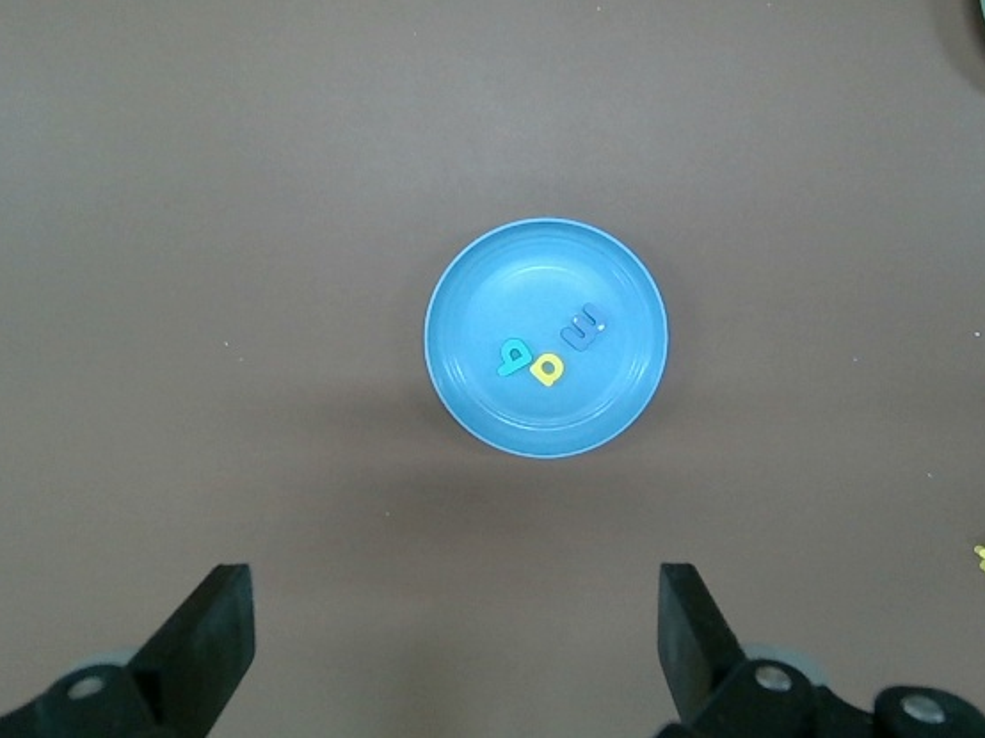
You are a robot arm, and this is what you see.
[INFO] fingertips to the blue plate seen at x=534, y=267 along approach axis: 41.5 cm
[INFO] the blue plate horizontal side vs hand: right
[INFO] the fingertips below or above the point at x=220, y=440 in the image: below
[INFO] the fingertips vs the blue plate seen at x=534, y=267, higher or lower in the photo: lower
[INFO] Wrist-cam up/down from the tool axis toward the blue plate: up
